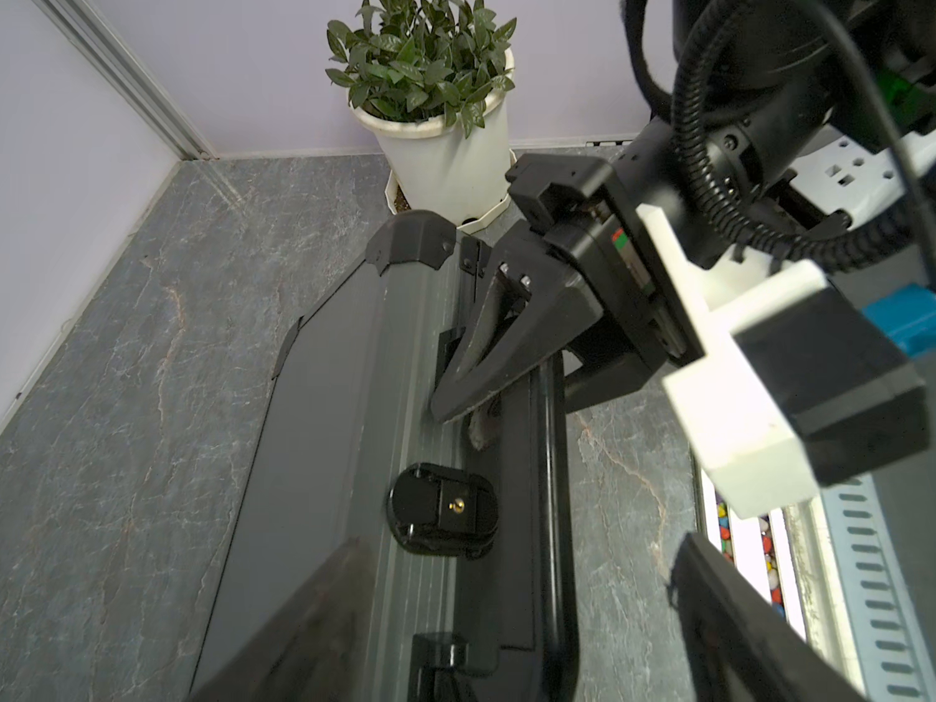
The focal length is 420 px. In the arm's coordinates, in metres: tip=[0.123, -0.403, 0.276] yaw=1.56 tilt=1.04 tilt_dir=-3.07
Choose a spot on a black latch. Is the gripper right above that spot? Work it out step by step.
Black latch: at (443, 511)
Where the gripper would land: (532, 572)
Gap right in the picture ≈ -0.032 m
Gap up in the picture ≈ 0.019 m
Picture right, in the arm's axes = (cos(yaw), sin(yaw)) = (cos(1.56), sin(1.56)) = (0.011, 1.000)
Picture up, in the arm's axes = (-sin(yaw), cos(yaw)) = (-1.000, 0.011)
Move = gap right × picture right + gap up × picture up = -0.032 × (0.011, 1.000) + 0.019 × (-1.000, 0.011) = (-0.019, -0.032) m
Target = tip + move = (0.123, -0.403) + (-0.019, -0.032) = (0.104, -0.435) m
Length of the move = √((-0.019)² + (-0.032)²) = 0.037 m
Lined up (within 0.02 m)? 0.037 ≥ 0.02, so no
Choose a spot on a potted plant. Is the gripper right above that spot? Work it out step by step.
Potted plant: at (427, 56)
Where the gripper would land: (532, 572)
Gap right in the picture ≈ -0.086 m
Gap up in the picture ≈ 0.375 m
Picture right, in the arm's axes = (cos(yaw), sin(yaw)) = (cos(1.56), sin(1.56)) = (0.011, 1.000)
Picture up, in the arm's axes = (-sin(yaw), cos(yaw)) = (-1.000, 0.011)
Move = gap right × picture right + gap up × picture up = -0.086 × (0.011, 1.000) + 0.375 × (-1.000, 0.011) = (-0.376, -0.082) m
Target = tip + move = (0.123, -0.403) + (-0.376, -0.082) = (-0.253, -0.485) m
Length of the move = √((-0.376)² + (-0.082)²) = 0.385 m
Lined up (within 0.02 m)? 0.385 ≥ 0.02, so no
